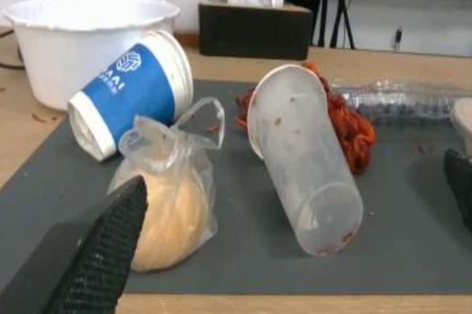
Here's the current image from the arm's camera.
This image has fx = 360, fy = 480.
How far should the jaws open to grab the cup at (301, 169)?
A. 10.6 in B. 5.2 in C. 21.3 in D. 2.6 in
D
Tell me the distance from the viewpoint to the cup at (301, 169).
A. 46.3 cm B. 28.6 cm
B
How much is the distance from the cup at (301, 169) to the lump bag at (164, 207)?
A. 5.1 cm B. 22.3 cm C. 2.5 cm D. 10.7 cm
D
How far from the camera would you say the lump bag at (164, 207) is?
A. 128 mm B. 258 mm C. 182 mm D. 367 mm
B
